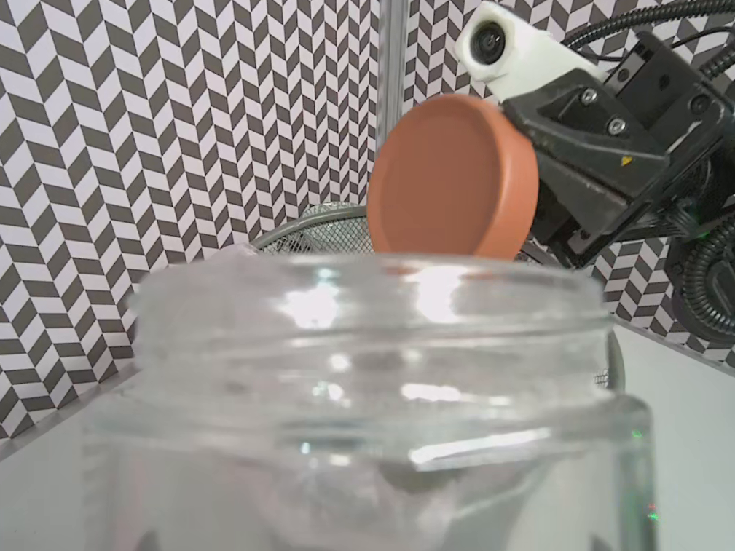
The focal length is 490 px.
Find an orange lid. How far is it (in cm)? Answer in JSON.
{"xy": [462, 164], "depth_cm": 19.4}
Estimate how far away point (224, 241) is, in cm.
62.2
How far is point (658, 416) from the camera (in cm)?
52.8
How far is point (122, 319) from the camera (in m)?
0.55
